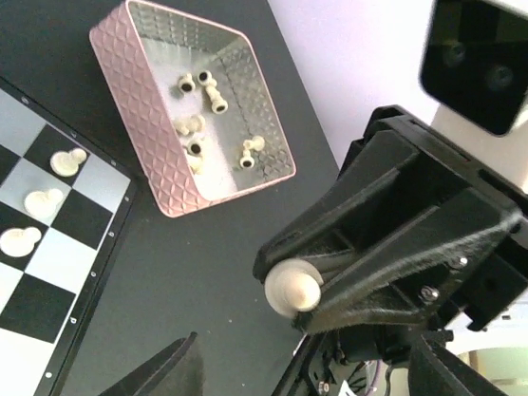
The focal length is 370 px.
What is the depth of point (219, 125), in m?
0.42
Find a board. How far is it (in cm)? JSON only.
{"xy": [51, 287], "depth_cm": 21.7}
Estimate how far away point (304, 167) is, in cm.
57.4
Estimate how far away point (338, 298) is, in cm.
11.6
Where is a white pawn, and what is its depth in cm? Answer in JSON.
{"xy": [66, 163], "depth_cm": 23.8}
